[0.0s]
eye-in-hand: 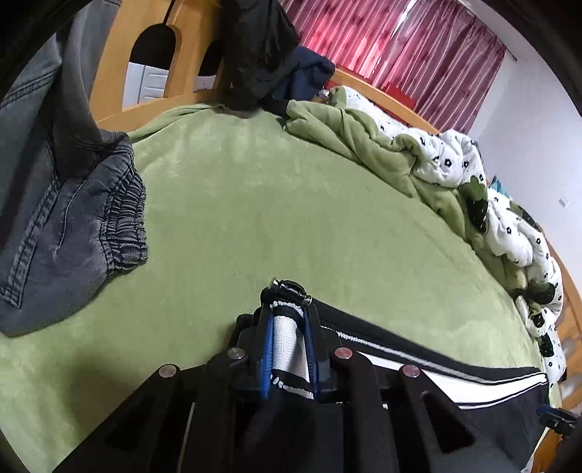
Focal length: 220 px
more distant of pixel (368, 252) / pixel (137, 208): Pixel (368, 252)
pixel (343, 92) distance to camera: 0.632 m
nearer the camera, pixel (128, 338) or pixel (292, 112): Pixel (128, 338)
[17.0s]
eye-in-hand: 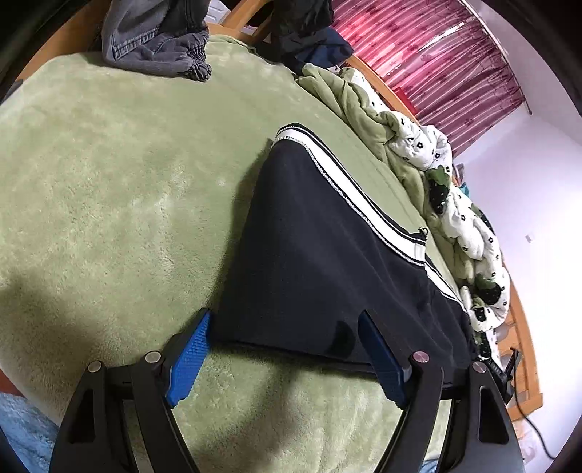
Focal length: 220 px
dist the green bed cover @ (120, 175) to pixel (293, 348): 0.140 m
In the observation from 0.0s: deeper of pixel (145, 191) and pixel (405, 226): Pixel (405, 226)
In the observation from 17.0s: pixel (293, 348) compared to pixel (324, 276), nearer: Pixel (293, 348)
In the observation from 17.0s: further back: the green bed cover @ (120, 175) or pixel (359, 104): Pixel (359, 104)
